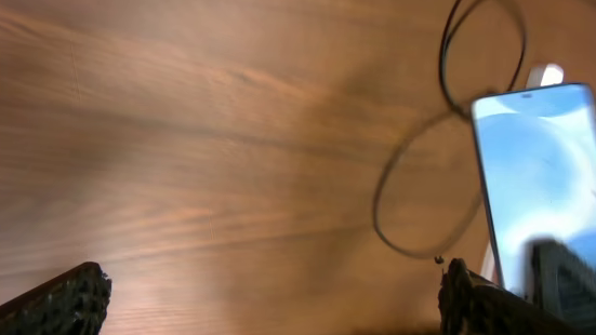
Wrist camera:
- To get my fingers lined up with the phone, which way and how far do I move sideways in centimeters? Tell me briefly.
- Roughly 18.7 cm to the right for the phone.
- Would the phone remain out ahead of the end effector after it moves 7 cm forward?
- Yes.
